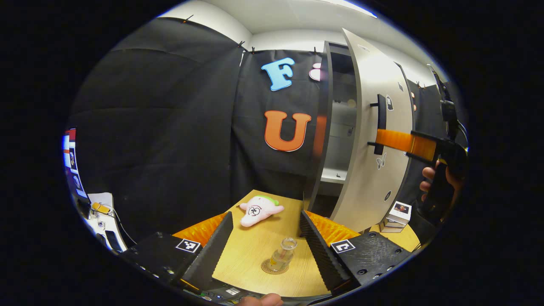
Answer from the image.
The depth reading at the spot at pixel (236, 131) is 901 millimetres.
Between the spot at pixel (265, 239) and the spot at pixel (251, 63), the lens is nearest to the spot at pixel (265, 239).
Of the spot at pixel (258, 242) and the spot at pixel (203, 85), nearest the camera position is the spot at pixel (258, 242).
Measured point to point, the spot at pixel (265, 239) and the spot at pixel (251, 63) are 1271 millimetres apart.
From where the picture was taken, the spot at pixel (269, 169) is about 894 millimetres away.
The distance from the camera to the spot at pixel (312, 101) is 796 millimetres.
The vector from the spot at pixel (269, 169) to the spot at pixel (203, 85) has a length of 747 millimetres.
